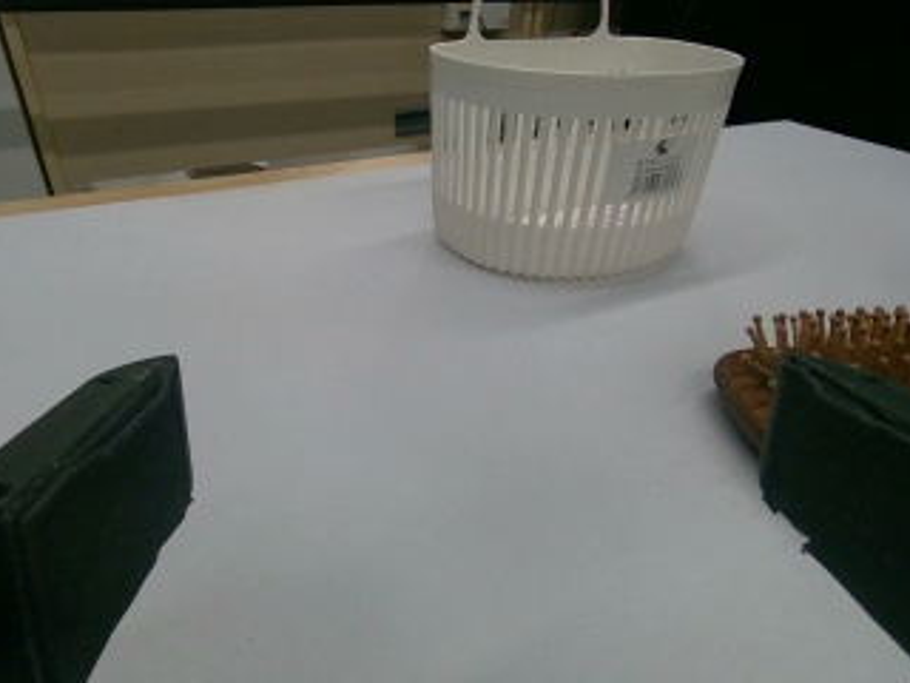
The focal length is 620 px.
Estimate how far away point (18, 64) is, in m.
1.15
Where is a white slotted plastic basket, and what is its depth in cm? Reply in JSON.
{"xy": [581, 120], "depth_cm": 26.5}
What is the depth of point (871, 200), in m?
0.44
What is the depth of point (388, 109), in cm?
152.6
